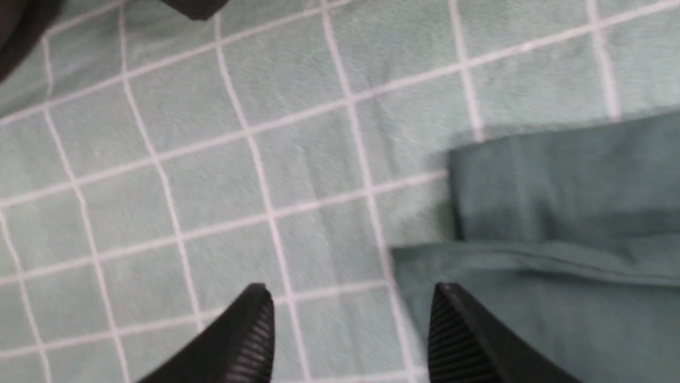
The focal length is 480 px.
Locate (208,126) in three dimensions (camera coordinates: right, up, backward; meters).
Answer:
(-0.059, 0.032, -0.212)

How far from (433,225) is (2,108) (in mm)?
220

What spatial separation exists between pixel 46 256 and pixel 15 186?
39 mm

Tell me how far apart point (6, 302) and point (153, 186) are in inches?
4.38

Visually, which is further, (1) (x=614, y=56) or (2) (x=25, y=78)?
(2) (x=25, y=78)

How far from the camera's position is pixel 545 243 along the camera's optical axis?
0.587 feet

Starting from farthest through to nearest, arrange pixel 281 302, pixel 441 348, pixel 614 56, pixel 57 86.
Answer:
pixel 57 86 > pixel 281 302 > pixel 614 56 > pixel 441 348

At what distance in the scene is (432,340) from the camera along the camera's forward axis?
115 mm

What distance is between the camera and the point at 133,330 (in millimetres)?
232

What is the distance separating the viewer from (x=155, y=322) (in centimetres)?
22.8

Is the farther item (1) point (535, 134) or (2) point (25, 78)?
(2) point (25, 78)

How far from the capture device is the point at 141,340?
0.231 m

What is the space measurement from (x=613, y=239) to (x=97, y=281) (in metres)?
0.226

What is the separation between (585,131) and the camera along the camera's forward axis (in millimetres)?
172

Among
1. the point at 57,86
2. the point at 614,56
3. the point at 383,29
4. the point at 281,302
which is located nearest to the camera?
the point at 614,56

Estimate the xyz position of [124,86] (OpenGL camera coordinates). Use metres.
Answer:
(-0.100, 0.051, -0.221)

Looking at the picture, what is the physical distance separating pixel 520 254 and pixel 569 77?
0.218 feet

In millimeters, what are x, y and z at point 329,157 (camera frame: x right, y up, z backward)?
(-5, 17, -198)

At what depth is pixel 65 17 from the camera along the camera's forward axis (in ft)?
0.744

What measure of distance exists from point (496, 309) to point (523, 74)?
89mm

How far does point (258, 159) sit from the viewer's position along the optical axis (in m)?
0.207

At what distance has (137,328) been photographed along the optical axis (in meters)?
0.231

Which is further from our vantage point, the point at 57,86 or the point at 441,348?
the point at 57,86
